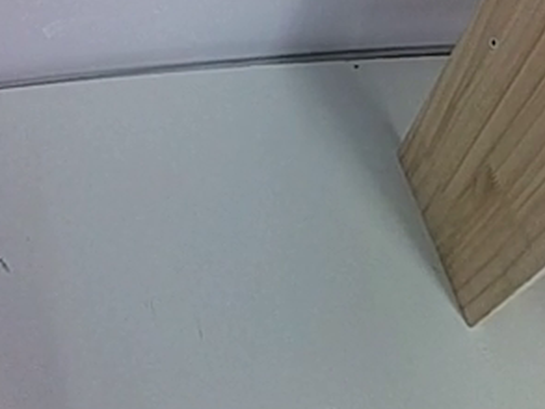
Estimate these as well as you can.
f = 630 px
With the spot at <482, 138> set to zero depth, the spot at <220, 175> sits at 111 mm.
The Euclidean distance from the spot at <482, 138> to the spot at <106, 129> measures 355 mm.
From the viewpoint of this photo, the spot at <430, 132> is 578 mm away.
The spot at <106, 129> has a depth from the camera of 610 mm.
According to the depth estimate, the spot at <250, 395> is 505 mm from the camera.
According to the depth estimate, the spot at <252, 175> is 611 mm from the camera.
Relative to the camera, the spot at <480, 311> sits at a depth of 539 mm.
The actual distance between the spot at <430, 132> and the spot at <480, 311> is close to 173 mm.
